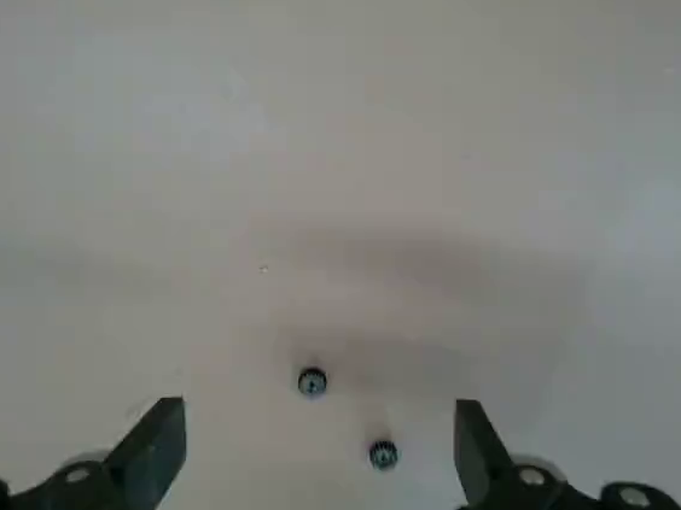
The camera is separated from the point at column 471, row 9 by 321 mm.
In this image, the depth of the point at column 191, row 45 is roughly 321 mm.
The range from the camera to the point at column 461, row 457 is 131 mm.
